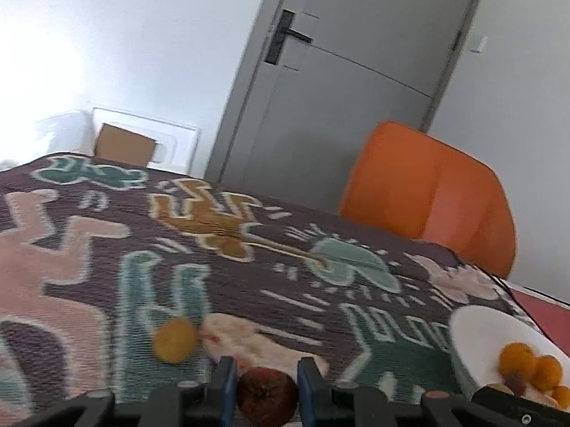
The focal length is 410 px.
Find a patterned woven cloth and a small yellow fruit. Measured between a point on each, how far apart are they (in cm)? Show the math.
Patterned woven cloth: at (14, 260), depth ≈ 26.6 cm
Small yellow fruit: at (175, 340), depth ≈ 23.6 cm
Difference in the image plane ≈ 14.3 cm
Depth difference = 26.6 − 23.6 = 3.0 cm
Total distance = √(difference in the image plane² + depth difference²) = √(14.3² + 3.0²) = 14.6 cm
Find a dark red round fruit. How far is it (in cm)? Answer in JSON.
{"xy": [266, 398], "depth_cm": 12.5}
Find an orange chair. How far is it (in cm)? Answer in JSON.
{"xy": [436, 196], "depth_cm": 87.6}
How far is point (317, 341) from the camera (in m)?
0.32
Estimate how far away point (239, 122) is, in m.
1.63
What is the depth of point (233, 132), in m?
1.65
